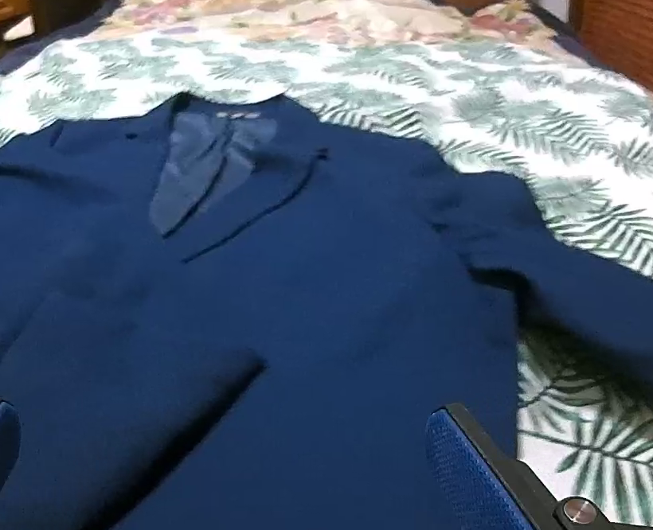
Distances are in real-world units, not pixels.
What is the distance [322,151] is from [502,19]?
125.2 centimetres

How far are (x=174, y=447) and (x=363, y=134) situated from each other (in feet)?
1.147

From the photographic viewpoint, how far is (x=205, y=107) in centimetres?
51.4

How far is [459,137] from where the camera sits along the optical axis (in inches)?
19.64

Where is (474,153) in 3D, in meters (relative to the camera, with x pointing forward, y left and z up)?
(0.464, -0.150, 0.108)

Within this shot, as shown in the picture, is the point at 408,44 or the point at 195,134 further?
the point at 408,44

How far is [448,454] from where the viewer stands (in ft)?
0.336

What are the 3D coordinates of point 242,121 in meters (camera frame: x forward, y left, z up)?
(0.493, 0.085, 0.151)

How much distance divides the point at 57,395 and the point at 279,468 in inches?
4.01

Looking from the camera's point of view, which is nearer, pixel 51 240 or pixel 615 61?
pixel 51 240

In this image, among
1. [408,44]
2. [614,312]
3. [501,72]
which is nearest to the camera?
[614,312]

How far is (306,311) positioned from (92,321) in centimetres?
11.0

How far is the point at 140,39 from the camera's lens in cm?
96.2

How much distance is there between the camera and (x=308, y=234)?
324 mm

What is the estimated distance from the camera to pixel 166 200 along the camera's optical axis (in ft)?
1.190

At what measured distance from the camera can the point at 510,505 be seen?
76mm

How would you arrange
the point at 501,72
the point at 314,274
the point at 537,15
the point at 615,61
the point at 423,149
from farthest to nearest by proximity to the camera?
the point at 537,15 > the point at 615,61 > the point at 501,72 > the point at 423,149 > the point at 314,274

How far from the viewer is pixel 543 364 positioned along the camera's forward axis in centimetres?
25.0

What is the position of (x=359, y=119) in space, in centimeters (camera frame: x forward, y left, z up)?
(51.8, -4.0, 15.7)

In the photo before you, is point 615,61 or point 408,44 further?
point 615,61

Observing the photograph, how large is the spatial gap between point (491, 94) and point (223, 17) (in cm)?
94.5

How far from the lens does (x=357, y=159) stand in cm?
41.1

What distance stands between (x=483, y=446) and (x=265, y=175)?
0.332 meters
